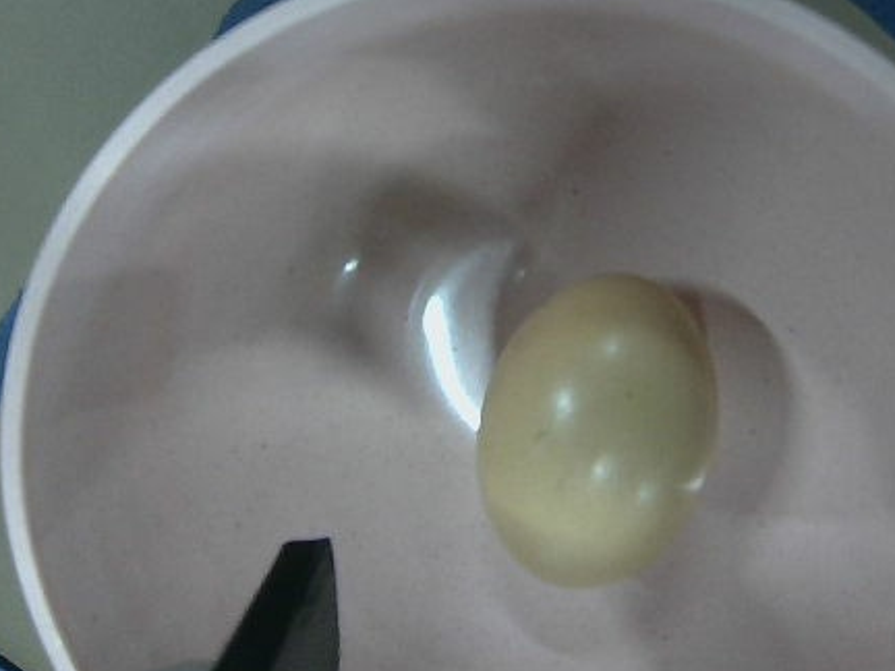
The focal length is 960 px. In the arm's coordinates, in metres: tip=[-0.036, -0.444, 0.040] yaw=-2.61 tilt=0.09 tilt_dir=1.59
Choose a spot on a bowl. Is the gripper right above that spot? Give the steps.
Bowl: at (284, 276)
Going straight down, the gripper lands at: (619, 545)
Error right in the picture ≈ -0.061 m
Error up in the picture ≈ 0.045 m
Picture right, in the arm's axes = (cos(yaw), sin(yaw)) = (cos(-2.61), sin(-2.61)) = (-0.862, -0.507)
Picture up, in the arm's axes = (-sin(yaw), cos(yaw)) = (0.507, -0.862)
Move = error right · picture right + error up · picture up = -0.061 · (-0.862, -0.507) + 0.045 · (0.507, -0.862) = (0.075, -0.008) m
New position = tip + move = (-0.036, -0.444) + (0.075, -0.008) = (0.039, -0.452) m
Distance to move = √(0.075² + (-0.008)²) = 0.075 m
Lined up (within 0.02 m)? 0.075 ≥ 0.02, so no
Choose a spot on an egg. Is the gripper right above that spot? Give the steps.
Egg: at (597, 411)
Going straight down, the gripper lands at: (619, 545)
Error right in the picture ≈ -0.004 m
Error up in the picture ≈ 0.024 m
Picture right, in the arm's axes = (cos(yaw), sin(yaw)) = (cos(-2.61), sin(-2.61)) = (-0.862, -0.507)
Picture up, in the arm's axes = (-sin(yaw), cos(yaw)) = (0.507, -0.862)
Move = error right · picture right + error up · picture up = -0.004 · (-0.862, -0.507) + 0.024 · (0.507, -0.862) = (0.016, -0.019) m
New position = tip + move = (-0.036, -0.444) + (0.016, -0.019) = (-0.020, -0.463) m
Distance to move = √(0.016² + (-0.019)²) = 0.025 m
Lined up (within 0.02 m)? 0.025 ≥ 0.02, so no
